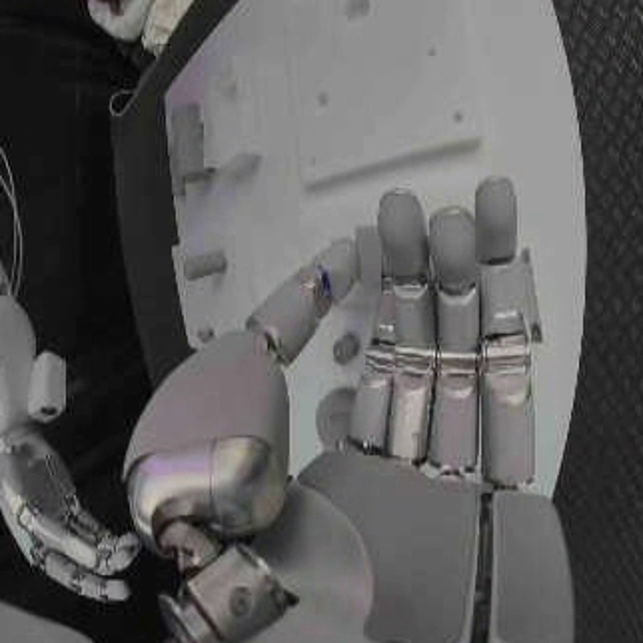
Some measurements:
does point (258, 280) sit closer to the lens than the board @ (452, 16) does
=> no
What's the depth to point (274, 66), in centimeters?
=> 16.4 centimeters
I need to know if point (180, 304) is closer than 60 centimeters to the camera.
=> yes
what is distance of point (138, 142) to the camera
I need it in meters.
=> 0.348 meters
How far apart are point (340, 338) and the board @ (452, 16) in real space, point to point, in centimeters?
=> 16.5 centimeters
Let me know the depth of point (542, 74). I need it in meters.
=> 0.079 meters
